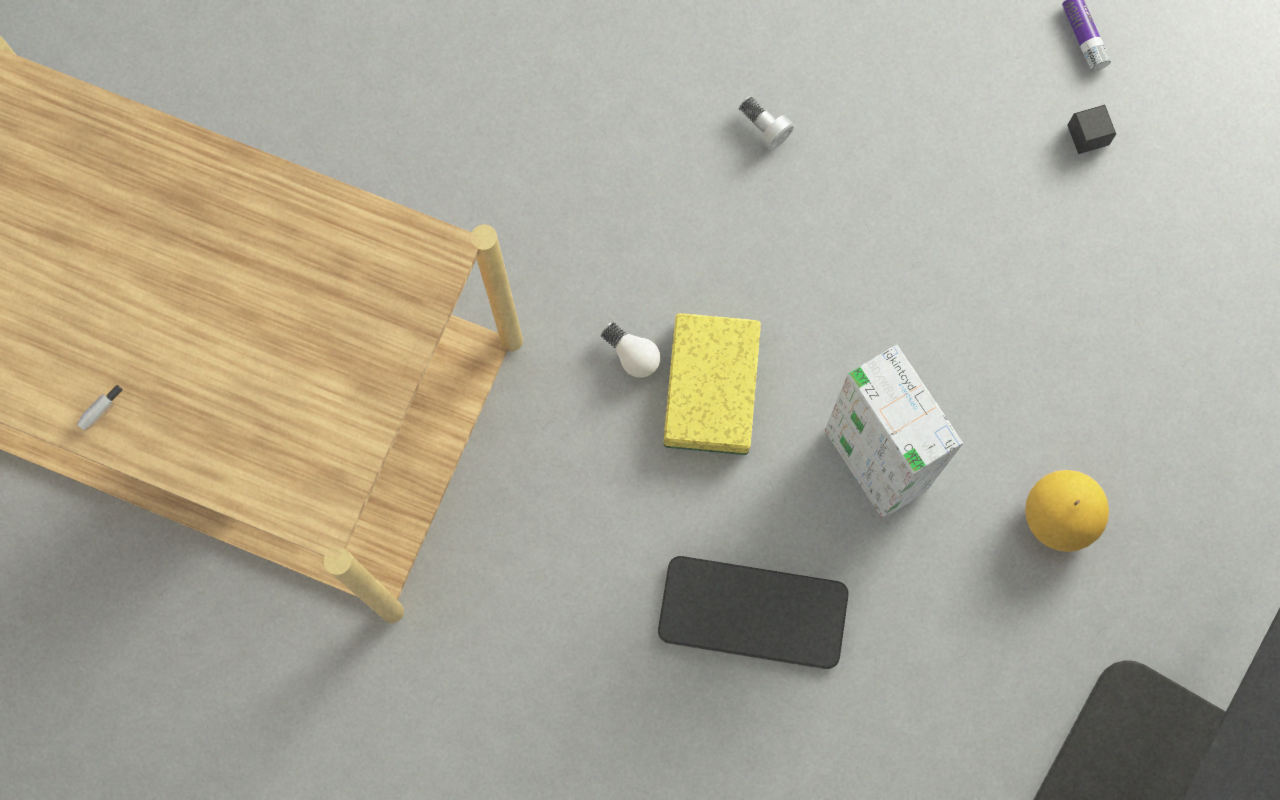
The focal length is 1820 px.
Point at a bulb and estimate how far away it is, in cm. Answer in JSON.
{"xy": [632, 351], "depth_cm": 146.3}
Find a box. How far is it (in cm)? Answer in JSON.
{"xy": [891, 431], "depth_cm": 129.1}
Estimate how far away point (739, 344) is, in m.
1.47
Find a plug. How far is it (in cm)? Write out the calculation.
Location: (98, 409)
Endpoints: (81, 426), (120, 387)
Size in pixels = √((120 − 81)² + (426 − 387)²) = 55 px
Actual size ≈ 3.6 cm
Distance = focal length × actual size ÷ size in pixels = 1820 × 3.6 ÷ 55 = 119.1 cm
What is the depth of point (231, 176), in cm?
125.6
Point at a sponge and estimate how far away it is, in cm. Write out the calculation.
Location: (712, 384)
Endpoints: (706, 451), (718, 317)
Size in pixels = √((718 − 706)² + (451 − 317)²) = 135 px
Actual size ≈ 11.1 cm
Distance = focal length × actual size ÷ size in pixels = 1820 × 11.1 ÷ 135 = 149.6 cm
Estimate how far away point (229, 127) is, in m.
1.54
